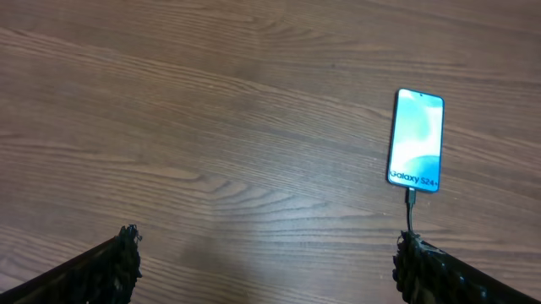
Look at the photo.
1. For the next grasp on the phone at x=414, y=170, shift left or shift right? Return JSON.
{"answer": "right"}
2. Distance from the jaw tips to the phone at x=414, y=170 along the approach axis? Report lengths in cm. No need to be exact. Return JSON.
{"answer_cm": 28}
